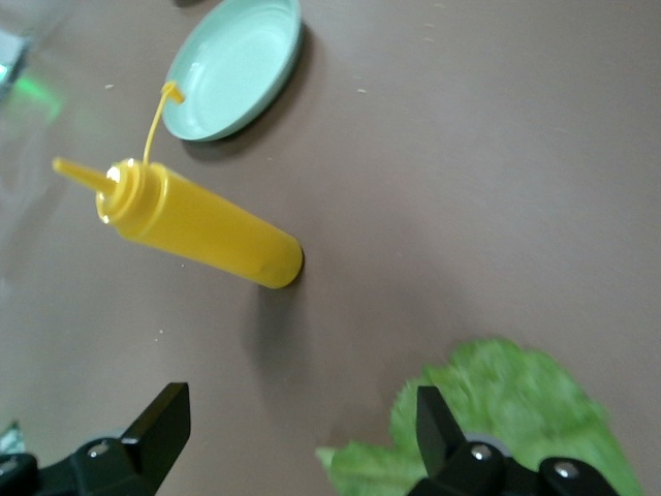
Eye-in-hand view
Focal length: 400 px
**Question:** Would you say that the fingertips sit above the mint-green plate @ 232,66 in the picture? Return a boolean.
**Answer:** false

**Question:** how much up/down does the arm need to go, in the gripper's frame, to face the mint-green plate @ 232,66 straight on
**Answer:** 23.7 cm up

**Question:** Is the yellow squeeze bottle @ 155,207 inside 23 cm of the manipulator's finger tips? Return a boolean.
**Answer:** true

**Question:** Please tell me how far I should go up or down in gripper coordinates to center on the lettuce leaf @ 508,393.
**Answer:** 2.4 cm down

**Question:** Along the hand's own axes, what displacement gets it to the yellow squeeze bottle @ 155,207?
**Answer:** 8.6 cm left; 7.6 cm up; 6.4 cm forward

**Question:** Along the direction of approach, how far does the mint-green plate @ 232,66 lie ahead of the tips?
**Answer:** about 33.0 cm

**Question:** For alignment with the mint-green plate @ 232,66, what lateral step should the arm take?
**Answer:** 10.3 cm left

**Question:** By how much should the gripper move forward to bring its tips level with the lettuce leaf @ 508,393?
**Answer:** about 4.8 cm

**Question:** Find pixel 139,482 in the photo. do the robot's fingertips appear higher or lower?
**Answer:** higher

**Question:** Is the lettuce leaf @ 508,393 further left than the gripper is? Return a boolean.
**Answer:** false

